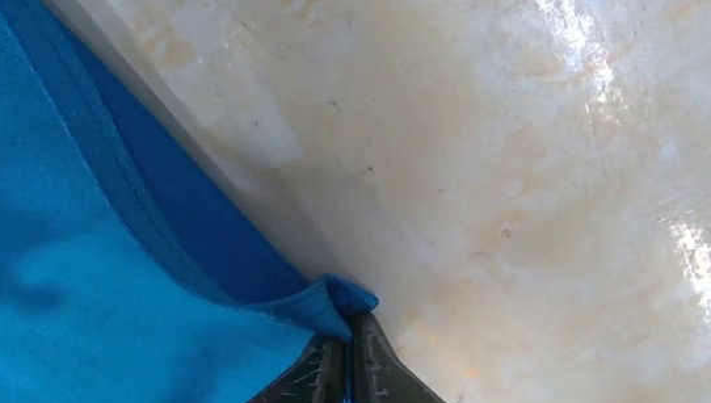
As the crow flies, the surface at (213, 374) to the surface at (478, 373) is 7.5 cm.
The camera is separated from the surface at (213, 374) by 15.8 cm.
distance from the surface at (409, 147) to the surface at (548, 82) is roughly 3.2 cm
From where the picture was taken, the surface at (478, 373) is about 15.6 cm away.
